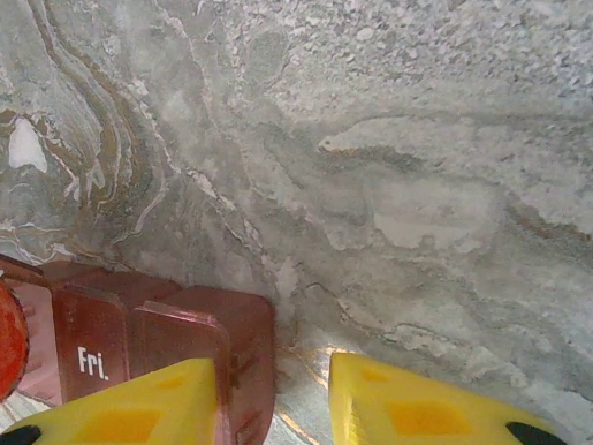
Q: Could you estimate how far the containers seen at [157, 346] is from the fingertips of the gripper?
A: roughly 1.2 in
